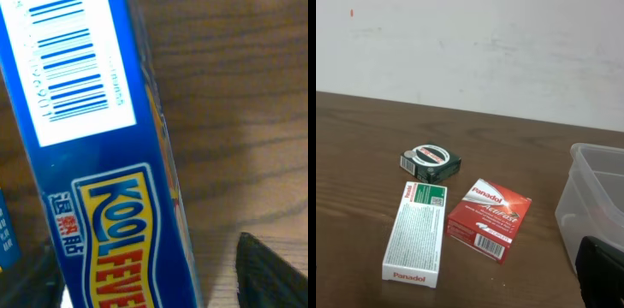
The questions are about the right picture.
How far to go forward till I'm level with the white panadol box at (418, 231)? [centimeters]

14.6 centimeters.

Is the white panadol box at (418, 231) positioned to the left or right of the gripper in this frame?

Left.

